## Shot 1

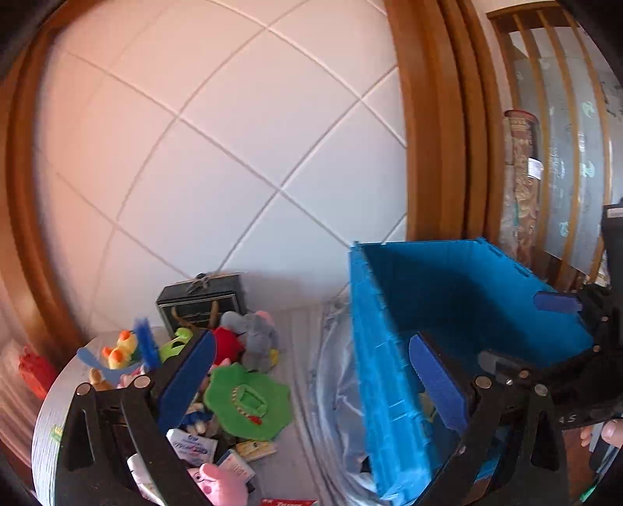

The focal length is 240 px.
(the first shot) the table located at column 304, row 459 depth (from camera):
14.3 inches
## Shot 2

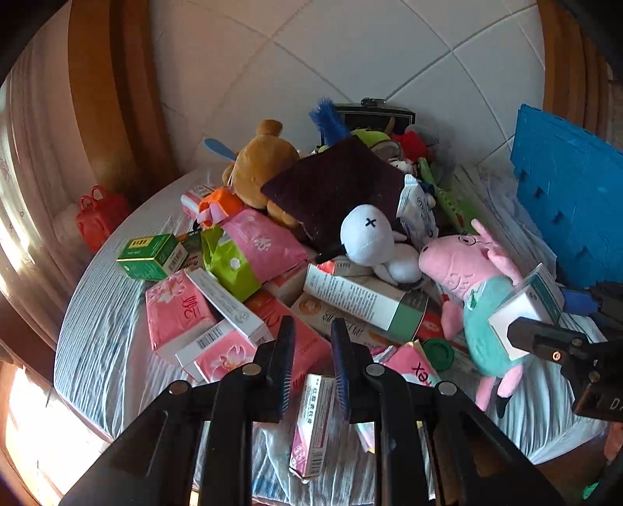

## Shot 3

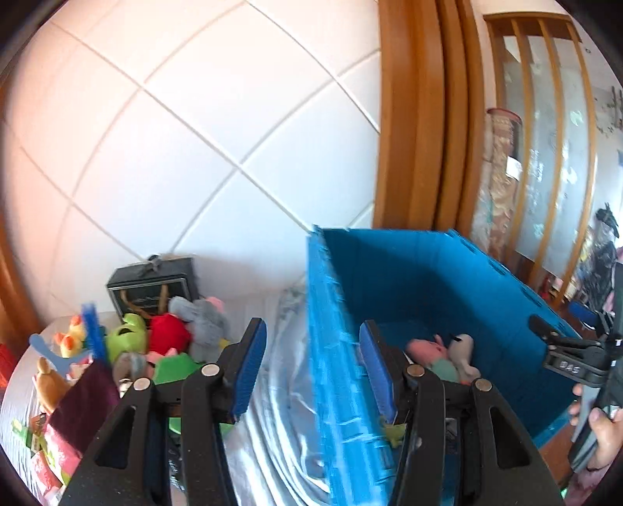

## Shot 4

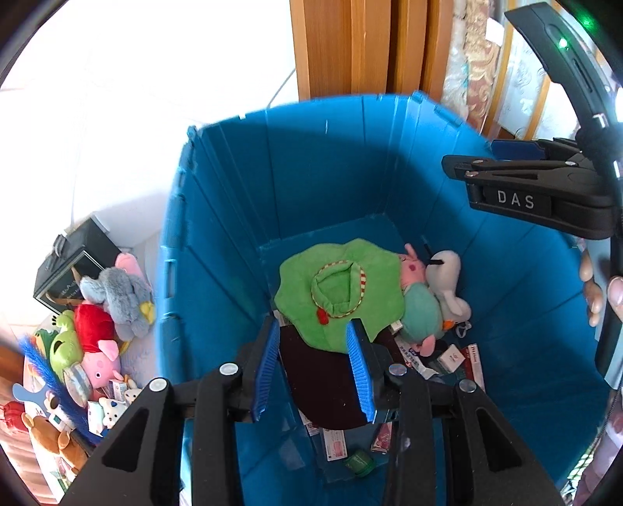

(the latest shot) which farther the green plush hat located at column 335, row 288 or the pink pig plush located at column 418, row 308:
the green plush hat
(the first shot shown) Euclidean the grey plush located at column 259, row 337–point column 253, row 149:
21.4 inches
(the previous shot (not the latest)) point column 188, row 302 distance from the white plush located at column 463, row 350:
25.2 inches
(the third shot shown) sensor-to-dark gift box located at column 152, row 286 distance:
21.9 inches
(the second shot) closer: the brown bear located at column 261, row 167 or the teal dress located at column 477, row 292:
the teal dress
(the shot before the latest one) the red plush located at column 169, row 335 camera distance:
18.2 inches
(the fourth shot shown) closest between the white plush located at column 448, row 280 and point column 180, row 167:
point column 180, row 167
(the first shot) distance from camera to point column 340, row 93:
25.0 inches
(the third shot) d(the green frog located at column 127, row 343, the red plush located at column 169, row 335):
4.3 inches
